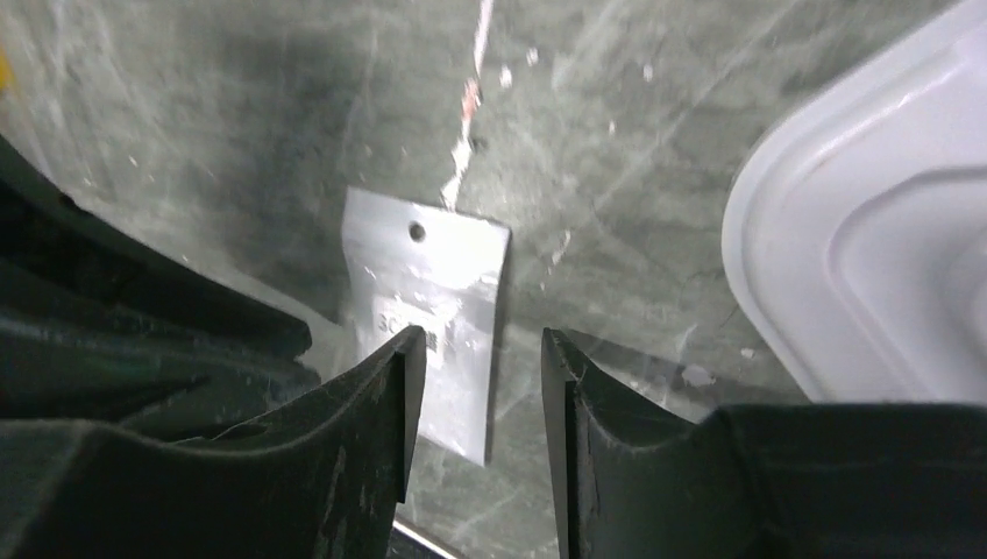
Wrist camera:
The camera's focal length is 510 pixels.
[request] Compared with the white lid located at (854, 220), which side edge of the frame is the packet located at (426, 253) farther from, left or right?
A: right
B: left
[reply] A
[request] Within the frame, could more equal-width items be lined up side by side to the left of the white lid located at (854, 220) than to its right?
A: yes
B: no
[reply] A
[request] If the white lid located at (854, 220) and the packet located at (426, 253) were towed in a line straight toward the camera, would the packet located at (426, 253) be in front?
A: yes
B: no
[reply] B
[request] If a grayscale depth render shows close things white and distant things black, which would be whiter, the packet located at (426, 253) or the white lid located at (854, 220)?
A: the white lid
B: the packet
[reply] A
